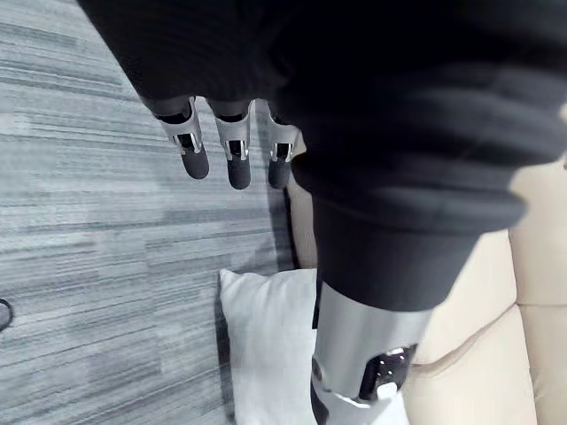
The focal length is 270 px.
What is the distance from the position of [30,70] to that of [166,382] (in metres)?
0.64

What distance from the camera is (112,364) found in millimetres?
491

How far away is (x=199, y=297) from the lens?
0.58 meters

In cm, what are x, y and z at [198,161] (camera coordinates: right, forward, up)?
(-5.4, 15.7, 3.5)

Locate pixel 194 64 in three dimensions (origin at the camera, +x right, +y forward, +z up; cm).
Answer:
(-2.5, 7.0, 4.1)

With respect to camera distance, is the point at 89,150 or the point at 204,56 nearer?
the point at 204,56

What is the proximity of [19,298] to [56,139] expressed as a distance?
0.913 ft

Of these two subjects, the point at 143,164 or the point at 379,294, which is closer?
the point at 379,294

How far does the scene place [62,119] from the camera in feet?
1.61

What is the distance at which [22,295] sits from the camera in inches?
17.09

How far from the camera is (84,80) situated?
515mm

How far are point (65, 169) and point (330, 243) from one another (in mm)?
597

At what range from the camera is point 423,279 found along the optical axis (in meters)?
0.06

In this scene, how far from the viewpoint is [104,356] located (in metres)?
0.49

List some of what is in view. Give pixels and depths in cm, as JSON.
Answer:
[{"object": "white cushion", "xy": [267, 346], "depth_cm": 53.1}]

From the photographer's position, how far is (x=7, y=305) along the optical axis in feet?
1.38

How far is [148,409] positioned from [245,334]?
22.3cm

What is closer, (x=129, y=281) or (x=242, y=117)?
(x=242, y=117)
